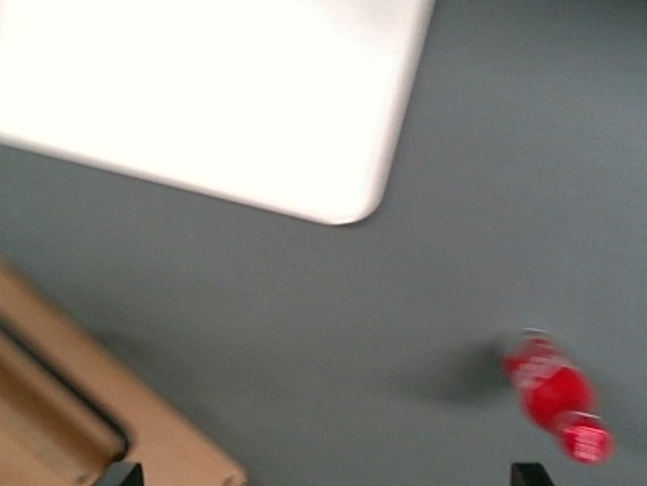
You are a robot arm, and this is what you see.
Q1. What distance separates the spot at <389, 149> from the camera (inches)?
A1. 22.1 in

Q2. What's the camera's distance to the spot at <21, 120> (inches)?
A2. 23.2 in

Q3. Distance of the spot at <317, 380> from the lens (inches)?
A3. 23.5 in

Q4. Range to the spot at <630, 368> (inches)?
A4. 22.1 in

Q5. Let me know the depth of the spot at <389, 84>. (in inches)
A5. 21.8 in

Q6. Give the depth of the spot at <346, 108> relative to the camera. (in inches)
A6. 22.1 in

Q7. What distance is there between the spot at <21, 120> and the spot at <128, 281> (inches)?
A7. 6.9 in

